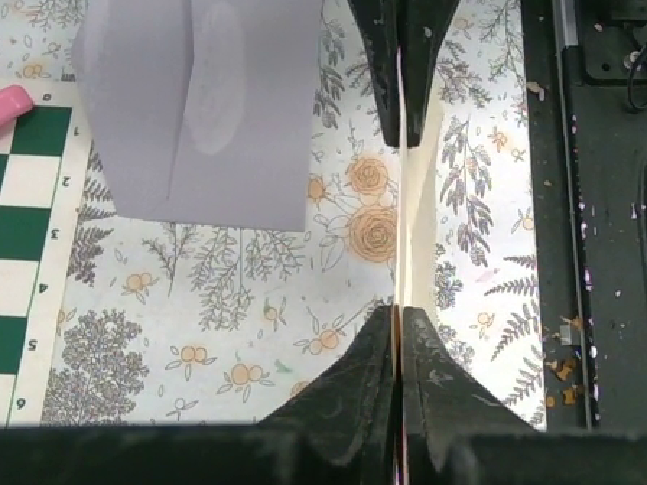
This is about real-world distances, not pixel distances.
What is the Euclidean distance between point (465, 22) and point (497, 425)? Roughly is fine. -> 427 mm.
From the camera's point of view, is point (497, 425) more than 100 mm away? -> No.
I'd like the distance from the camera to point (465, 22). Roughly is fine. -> 452 mm.
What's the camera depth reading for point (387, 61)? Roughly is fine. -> 166 mm.
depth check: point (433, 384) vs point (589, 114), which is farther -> Point (589, 114).
